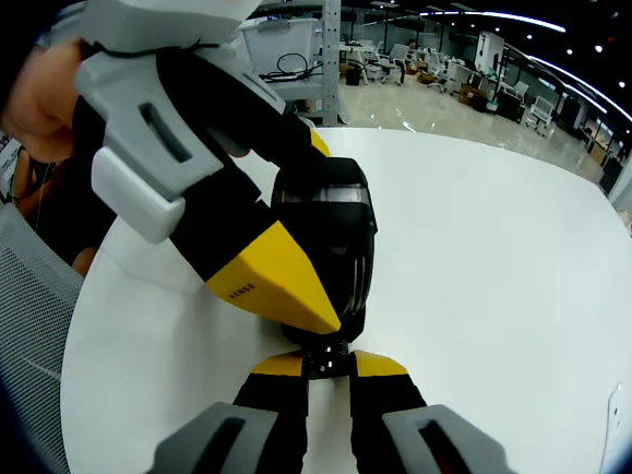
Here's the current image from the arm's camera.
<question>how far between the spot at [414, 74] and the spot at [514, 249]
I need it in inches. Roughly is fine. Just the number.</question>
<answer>212</answer>
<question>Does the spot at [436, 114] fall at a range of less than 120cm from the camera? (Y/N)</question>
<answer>N.</answer>
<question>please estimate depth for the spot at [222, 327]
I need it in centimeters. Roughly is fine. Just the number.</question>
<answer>14</answer>
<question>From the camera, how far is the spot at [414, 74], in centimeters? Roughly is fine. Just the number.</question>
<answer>375</answer>
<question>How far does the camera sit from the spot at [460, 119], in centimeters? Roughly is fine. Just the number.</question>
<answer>244</answer>
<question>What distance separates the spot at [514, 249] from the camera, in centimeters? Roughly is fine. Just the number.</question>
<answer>16</answer>
